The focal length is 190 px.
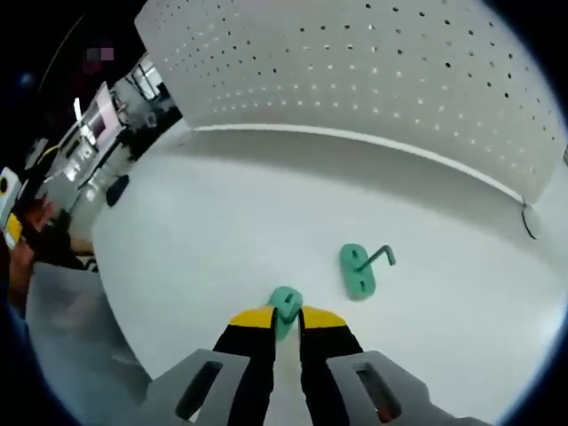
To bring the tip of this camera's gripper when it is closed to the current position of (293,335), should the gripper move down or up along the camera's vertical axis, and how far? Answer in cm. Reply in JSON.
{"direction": "down", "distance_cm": 3.3}

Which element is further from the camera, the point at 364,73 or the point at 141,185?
the point at 141,185

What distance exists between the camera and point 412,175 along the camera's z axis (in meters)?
0.174

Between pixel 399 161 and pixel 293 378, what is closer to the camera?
pixel 293 378

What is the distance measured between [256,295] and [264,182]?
5.04 inches

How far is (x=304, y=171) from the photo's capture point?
0.211 metres

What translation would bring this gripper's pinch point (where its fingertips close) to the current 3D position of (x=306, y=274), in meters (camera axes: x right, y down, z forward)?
(0.004, -0.011, 0.019)

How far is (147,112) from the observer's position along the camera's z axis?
8.602 feet

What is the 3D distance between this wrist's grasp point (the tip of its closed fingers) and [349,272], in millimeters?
39

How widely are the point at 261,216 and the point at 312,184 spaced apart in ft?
0.211

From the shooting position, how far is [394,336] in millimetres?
102

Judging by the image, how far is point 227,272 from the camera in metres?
0.165

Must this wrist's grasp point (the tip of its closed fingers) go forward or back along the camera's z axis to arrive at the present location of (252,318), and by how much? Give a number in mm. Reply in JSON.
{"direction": "back", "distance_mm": 42}

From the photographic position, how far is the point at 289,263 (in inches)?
6.14

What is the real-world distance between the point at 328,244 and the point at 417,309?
0.095 metres

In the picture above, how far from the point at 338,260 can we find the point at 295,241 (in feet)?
0.135

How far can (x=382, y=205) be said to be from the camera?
0.164 m

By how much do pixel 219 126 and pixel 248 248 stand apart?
0.953ft

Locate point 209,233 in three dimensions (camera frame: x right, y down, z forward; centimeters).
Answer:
(-8.7, 1.6, 19.5)

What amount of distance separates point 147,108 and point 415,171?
15.100 ft

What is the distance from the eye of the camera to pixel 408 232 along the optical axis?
0.468 feet

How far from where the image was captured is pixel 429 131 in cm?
15.4

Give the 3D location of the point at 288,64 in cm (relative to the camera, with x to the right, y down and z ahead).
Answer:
(0.2, -18.9, 17.1)

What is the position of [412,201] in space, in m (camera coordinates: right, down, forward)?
(0.125, -0.019, 0.158)

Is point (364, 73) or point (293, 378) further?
point (364, 73)

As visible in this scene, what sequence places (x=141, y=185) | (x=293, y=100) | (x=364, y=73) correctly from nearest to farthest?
(x=364, y=73) < (x=293, y=100) < (x=141, y=185)

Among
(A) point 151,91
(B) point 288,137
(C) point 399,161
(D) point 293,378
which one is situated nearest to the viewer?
(D) point 293,378
